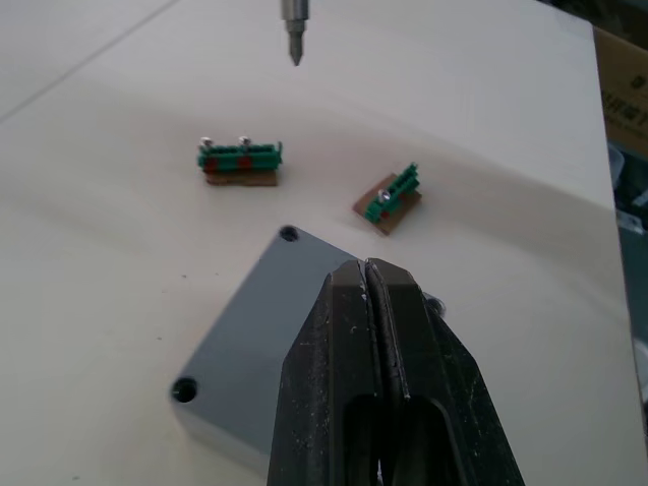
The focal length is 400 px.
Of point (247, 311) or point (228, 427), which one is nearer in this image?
point (228, 427)

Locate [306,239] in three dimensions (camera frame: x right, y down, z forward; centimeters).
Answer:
(-0.7, -0.1, 15.5)

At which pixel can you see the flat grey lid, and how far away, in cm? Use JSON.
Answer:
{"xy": [244, 328], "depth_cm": 12.9}

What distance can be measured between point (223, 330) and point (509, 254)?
19.0cm

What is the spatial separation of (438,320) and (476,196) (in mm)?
219

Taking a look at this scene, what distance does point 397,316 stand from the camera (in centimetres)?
6.9

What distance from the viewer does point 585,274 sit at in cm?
25.2

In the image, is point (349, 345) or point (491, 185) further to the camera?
point (491, 185)

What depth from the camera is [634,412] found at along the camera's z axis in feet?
0.669

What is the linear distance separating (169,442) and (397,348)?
0.127 m

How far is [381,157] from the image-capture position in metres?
0.272

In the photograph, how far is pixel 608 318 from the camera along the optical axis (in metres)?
0.236

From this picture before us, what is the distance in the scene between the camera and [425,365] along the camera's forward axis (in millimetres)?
61

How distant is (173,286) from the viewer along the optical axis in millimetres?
188

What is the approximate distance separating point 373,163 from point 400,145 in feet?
0.097

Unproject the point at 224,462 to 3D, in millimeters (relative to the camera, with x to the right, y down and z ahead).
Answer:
(-38, 83, 150)

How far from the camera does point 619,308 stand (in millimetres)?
243

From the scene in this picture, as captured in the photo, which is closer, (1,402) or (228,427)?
(228,427)
